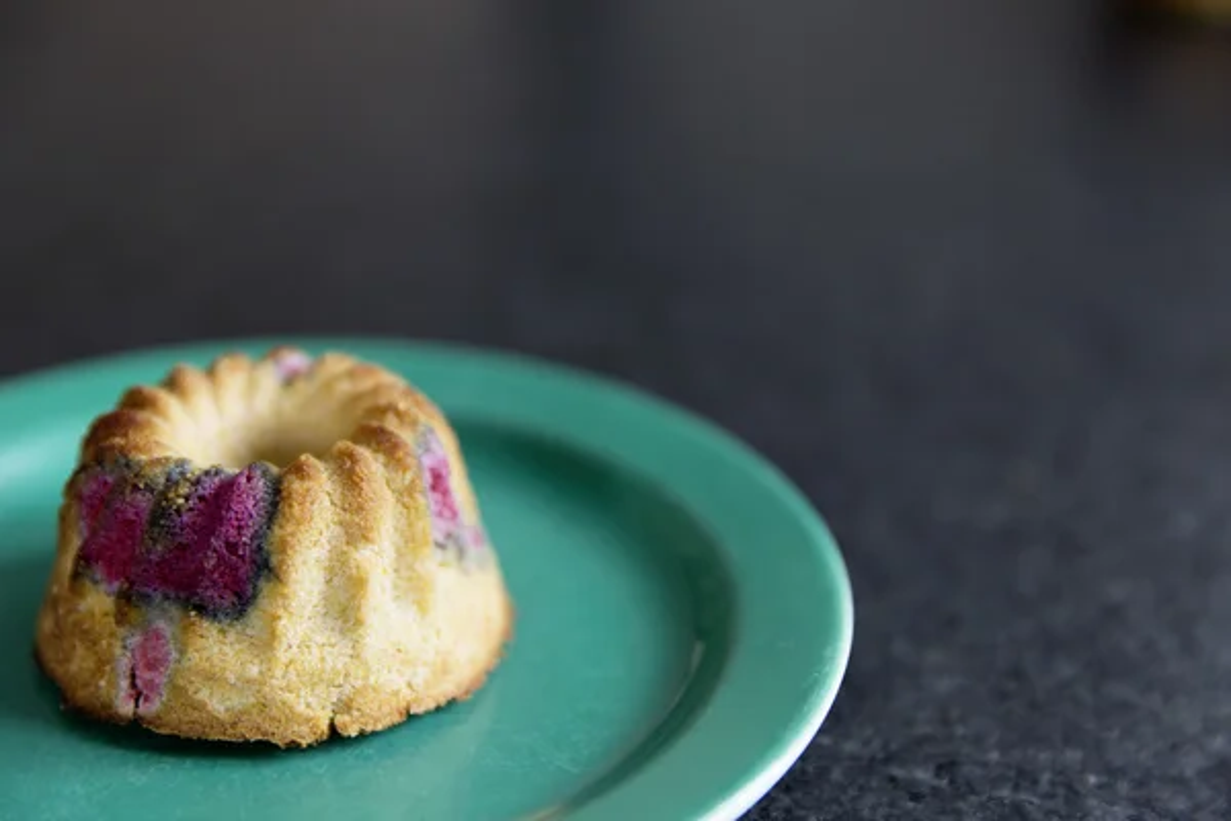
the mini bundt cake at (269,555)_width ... 78 millimetres
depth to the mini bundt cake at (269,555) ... 438 millimetres
